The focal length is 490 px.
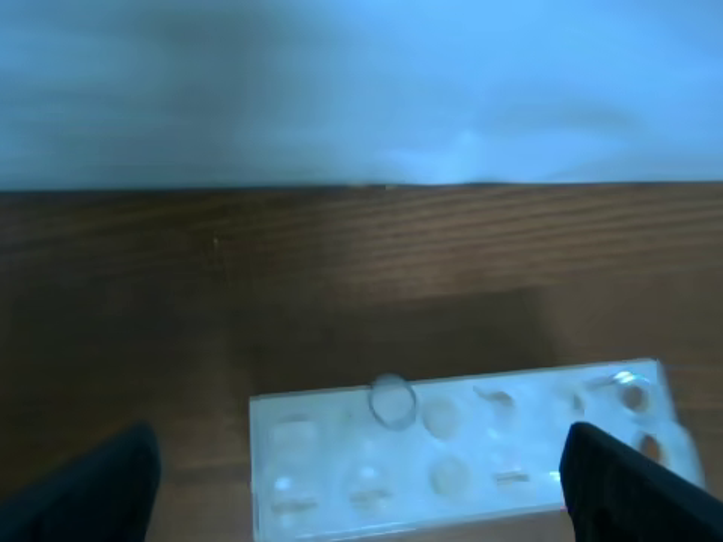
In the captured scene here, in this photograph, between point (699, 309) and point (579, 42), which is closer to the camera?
point (579, 42)

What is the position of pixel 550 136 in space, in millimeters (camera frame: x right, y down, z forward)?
(114, -82, 295)

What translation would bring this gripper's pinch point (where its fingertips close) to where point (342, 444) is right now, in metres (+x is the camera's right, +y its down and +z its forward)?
(-0.007, 0.031, 0.092)

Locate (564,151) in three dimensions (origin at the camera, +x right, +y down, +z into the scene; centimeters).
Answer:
(13.0, -7.7, 31.3)

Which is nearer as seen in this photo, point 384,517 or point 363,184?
point 384,517

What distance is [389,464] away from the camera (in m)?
0.188

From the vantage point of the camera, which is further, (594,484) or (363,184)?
(363,184)

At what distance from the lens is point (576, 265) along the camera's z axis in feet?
1.078

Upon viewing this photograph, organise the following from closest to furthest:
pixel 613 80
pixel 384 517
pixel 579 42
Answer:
pixel 384 517 < pixel 579 42 < pixel 613 80

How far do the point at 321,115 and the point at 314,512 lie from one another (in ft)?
0.624

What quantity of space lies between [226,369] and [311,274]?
0.075 metres

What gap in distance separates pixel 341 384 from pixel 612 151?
230 millimetres

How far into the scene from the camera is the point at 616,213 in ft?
1.140

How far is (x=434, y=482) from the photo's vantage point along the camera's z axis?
0.621ft

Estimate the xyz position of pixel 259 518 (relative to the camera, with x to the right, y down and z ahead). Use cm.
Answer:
(-3.7, 9.1, 17.8)

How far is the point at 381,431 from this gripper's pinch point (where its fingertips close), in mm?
99

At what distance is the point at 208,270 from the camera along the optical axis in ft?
0.973

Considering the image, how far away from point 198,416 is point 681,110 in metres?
0.326

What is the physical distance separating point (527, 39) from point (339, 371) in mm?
195

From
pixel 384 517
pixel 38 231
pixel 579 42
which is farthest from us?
pixel 38 231

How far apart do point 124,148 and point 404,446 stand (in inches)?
8.58

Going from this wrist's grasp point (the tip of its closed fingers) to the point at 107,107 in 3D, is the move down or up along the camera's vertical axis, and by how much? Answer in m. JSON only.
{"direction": "up", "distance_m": 0.116}

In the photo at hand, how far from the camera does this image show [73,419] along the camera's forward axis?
10.20 inches

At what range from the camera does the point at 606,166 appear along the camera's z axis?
334 mm

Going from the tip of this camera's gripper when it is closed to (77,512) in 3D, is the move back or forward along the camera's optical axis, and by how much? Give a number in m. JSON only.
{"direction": "back", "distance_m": 0.024}

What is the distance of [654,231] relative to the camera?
34.6 cm

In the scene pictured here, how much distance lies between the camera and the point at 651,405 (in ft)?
0.683
